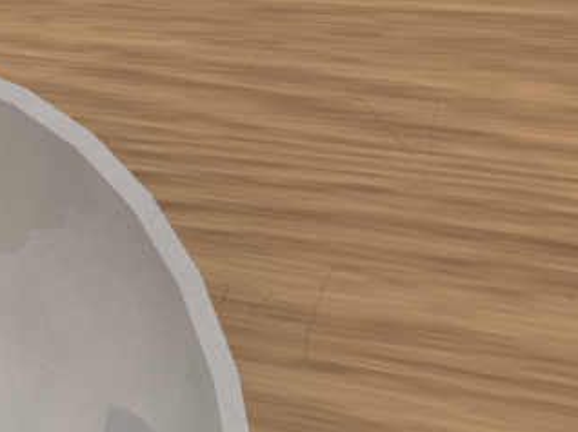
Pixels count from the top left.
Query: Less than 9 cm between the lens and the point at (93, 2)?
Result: no
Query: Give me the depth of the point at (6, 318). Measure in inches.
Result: 6.4 in
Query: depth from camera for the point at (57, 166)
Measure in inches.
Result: 5.6 in
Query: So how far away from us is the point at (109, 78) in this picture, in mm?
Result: 190 mm
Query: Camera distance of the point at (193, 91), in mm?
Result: 185 mm
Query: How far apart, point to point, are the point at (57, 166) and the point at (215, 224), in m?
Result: 0.037 m
